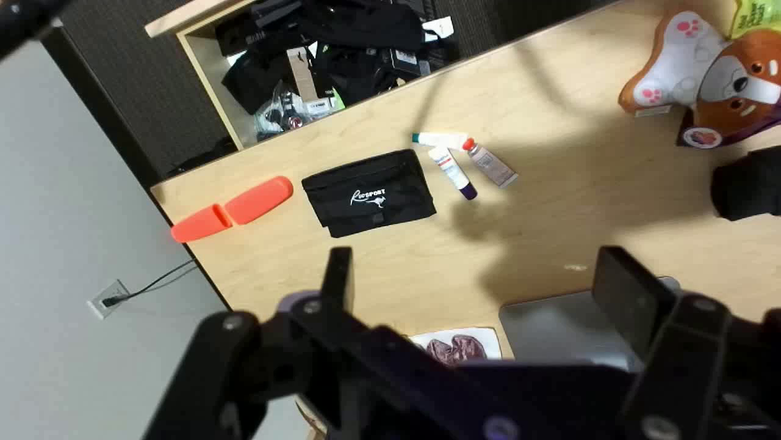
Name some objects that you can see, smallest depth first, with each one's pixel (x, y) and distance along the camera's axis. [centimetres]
- corgi plush toy: [731, 90], 42.7 cm
- black cloth: [750, 186], 47.8 cm
- small tube: [453, 141], 56.6 cm
- small tube: [493, 167], 57.0 cm
- small tube: [442, 156], 57.3 cm
- black fabric pouch: [391, 188], 60.4 cm
- black cloth: [363, 24], 64.7 cm
- gray laptop: [570, 328], 65.2 cm
- white card: [443, 27], 65.6 cm
- black cloth: [357, 75], 68.9 cm
- white card: [487, 337], 70.9 cm
- black cloth: [252, 80], 78.4 cm
- clear plastic bag: [286, 110], 81.6 cm
- wall power outlet: [116, 288], 140.1 cm

